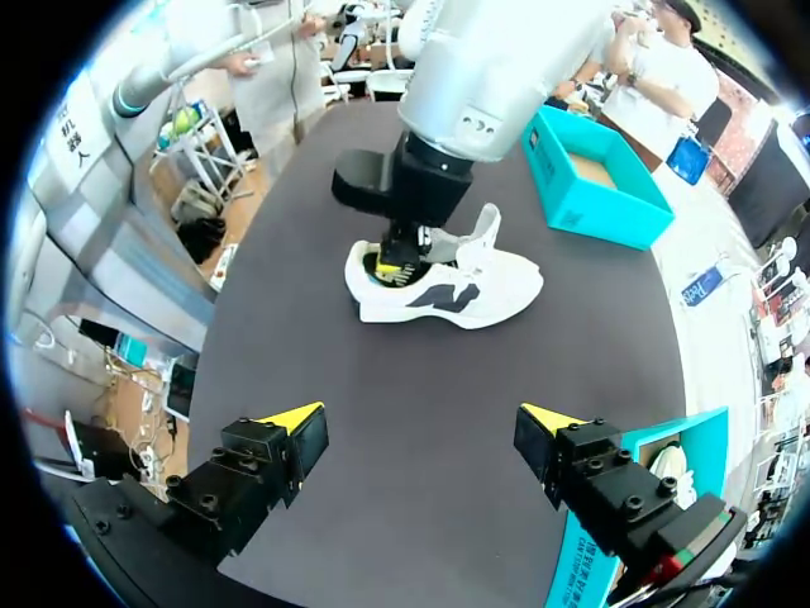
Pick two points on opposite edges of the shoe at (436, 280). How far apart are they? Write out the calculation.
Actual size ≈ 24.6 cm
Opposite edges: (358, 303), (519, 256)
Apparent size = √((519 − 358)² + (303 − 256)²) = 168 px
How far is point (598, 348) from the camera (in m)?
0.384
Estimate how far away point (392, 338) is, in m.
0.387
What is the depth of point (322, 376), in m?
0.360
